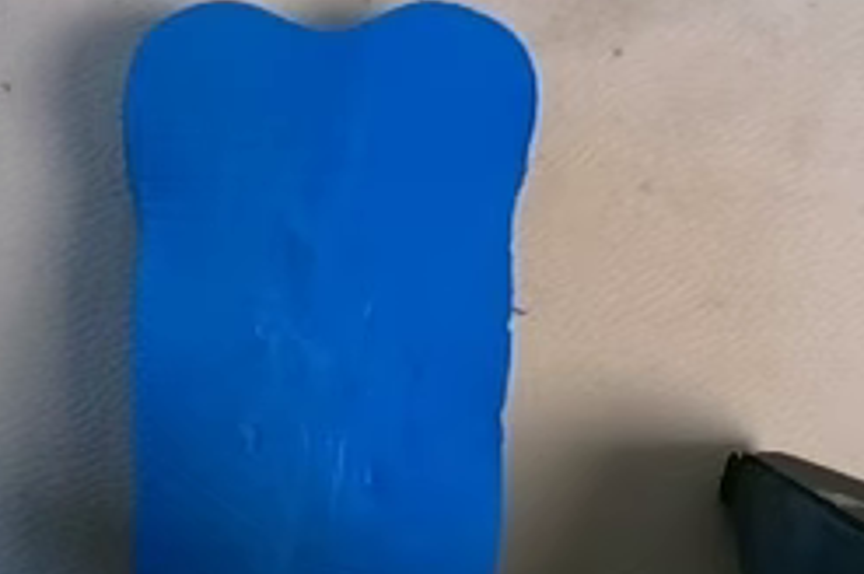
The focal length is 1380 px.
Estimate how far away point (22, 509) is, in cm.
12.0
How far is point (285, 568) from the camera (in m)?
0.105
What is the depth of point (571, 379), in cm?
11.6
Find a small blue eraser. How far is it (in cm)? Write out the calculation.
Position in the image: (320, 484)
Edge pixels: (134, 426), (501, 438)
Size in pixels = sqrt((501 - 134)**2 + (438 - 426)**2) = 367 px
True size ~ 2.8 cm
Distance from the camera = focal length * true size / size in pixels = 1380 * 2.8 / 367 = 10.5 cm
